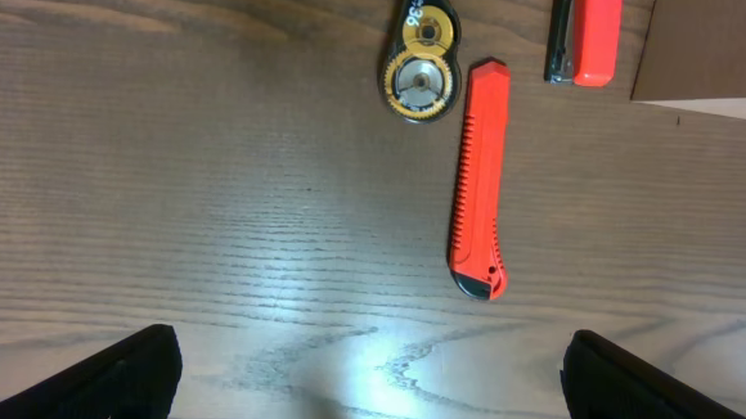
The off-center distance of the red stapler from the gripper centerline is 116 mm to the right.
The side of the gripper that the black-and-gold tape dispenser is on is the right.
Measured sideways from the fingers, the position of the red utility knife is 69 mm to the right.
